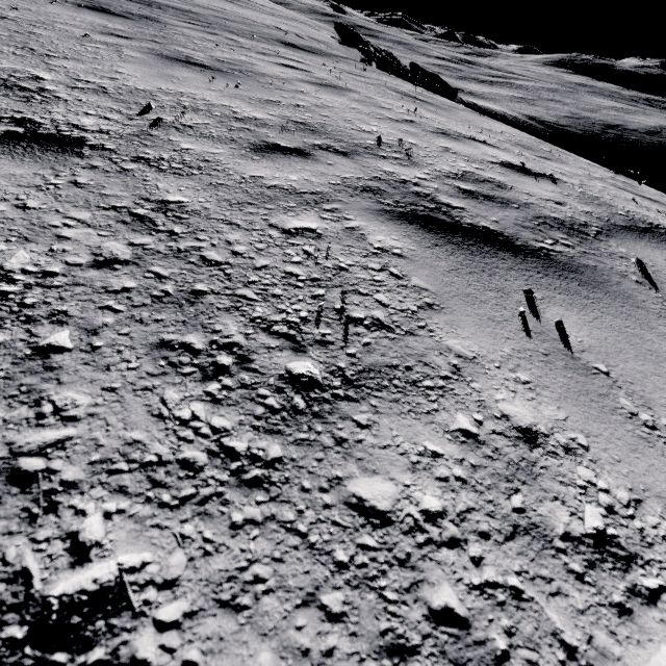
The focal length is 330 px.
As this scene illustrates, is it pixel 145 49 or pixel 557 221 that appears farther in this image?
pixel 145 49

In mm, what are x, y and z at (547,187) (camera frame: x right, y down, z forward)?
(1824, -1232, 2826)

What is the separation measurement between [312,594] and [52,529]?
1.51ft

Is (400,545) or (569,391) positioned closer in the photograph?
(400,545)

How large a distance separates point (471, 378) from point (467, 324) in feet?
0.88

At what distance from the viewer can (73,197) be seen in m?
1.35

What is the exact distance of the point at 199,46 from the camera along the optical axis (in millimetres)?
4969

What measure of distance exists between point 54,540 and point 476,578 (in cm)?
75

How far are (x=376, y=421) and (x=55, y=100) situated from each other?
287 centimetres

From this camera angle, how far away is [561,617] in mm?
613

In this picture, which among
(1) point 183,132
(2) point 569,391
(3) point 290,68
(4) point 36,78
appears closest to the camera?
(2) point 569,391

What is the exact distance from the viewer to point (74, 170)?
1512 millimetres

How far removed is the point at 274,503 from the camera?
2.18 ft

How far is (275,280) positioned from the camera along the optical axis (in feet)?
3.91

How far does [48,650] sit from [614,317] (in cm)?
197

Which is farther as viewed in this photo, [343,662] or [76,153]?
[76,153]

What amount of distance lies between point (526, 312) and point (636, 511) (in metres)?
0.75

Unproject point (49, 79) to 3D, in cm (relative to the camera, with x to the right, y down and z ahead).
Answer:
(-208, -186, 244)

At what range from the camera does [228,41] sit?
6.12 metres

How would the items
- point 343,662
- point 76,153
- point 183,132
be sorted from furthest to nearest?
point 183,132 > point 76,153 > point 343,662

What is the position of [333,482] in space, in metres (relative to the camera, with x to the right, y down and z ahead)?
(0.00, 0.32, 0.71)

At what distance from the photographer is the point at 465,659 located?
0.55 m

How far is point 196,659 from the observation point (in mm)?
491
